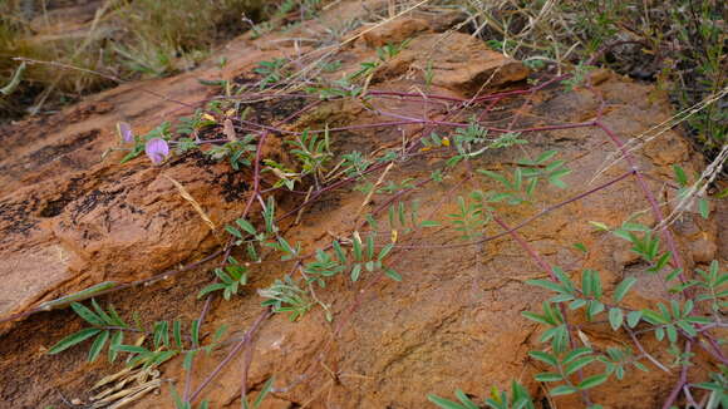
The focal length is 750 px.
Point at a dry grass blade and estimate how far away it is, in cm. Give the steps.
Pixel: (192, 202)
Edge pixels: (166, 175), (216, 230)
Span in pixels = sqrt((216 - 166)^2 + (230 - 175)^2) = 74 px
Real span: about 6.2 cm
Distance from the camera = focal length * real span / span in pixels = 750 * 6.2 / 74 = 62.8 cm
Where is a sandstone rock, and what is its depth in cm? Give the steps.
Pixel: (455, 63)
Edge pixels: (387, 62), (527, 70)
Span in pixels = sqrt((527 - 387)^2 + (70 - 62)^2) = 140 px
Real span: about 15.1 cm
Distance from the camera = focal length * real span / span in pixels = 750 * 15.1 / 140 = 80.9 cm
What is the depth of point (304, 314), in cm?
58.1
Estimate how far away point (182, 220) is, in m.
0.618
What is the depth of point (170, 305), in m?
0.609
